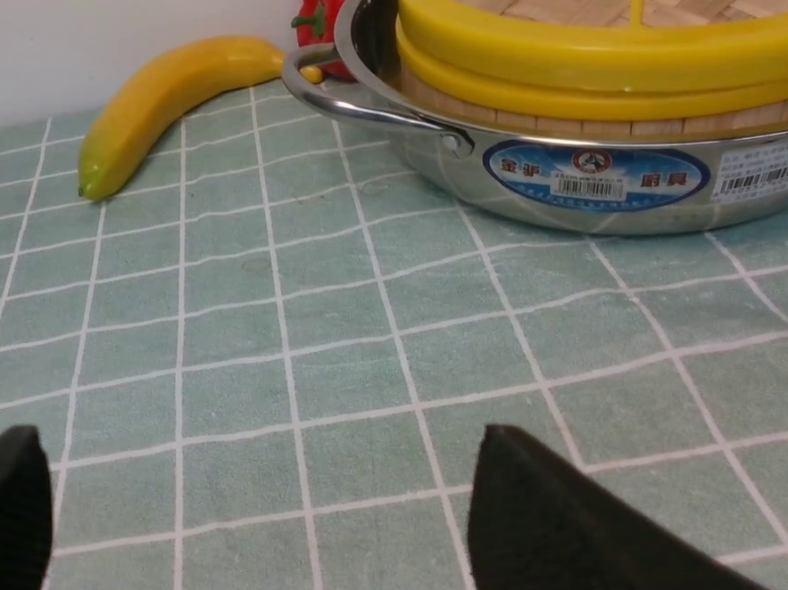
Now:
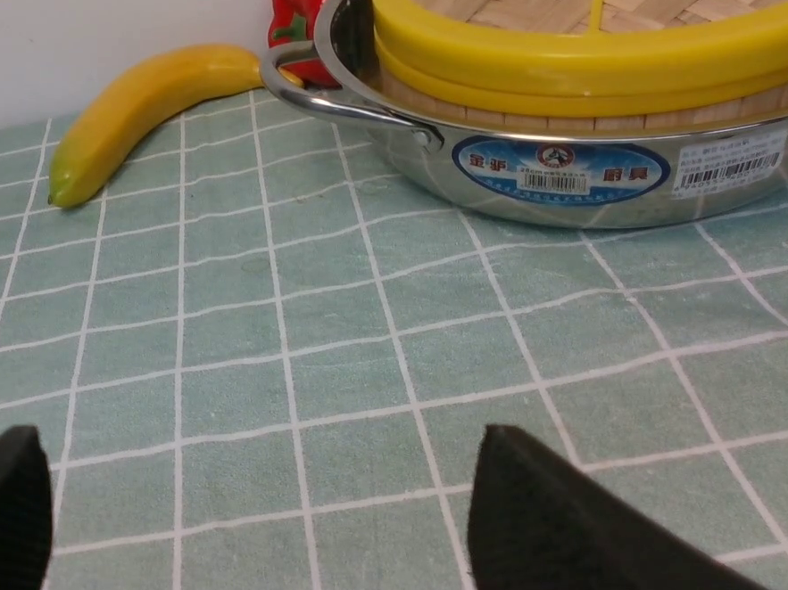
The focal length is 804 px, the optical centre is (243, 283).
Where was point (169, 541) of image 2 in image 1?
[170, 542]
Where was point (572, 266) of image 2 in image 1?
[574, 266]
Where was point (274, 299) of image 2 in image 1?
[275, 298]
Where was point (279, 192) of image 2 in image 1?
[281, 192]
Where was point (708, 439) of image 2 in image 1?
[711, 439]
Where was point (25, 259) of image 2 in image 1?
[25, 259]
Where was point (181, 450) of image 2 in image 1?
[182, 450]
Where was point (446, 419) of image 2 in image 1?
[448, 419]
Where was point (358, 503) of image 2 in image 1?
[359, 503]
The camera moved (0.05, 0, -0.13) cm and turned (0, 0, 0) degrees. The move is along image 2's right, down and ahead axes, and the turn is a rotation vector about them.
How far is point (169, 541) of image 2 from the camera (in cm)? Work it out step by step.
Match in image 1: (170, 542)
Lens distortion: small
Corrected for the turn = (170, 542) rotated by (0, 0, 0) degrees = (170, 542)
Disparity in x = 170 − 169 = 1 px, too small to triangulate
Depth ≈ 27.7 cm
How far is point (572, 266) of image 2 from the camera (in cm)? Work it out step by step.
Match in image 1: (574, 266)
Lens distortion: small
Corrected for the turn = (574, 266) rotated by (0, 0, 0) degrees = (574, 266)
Disparity in x = 574 − 572 = 2 px, too small to triangulate
Depth ≈ 34.1 cm
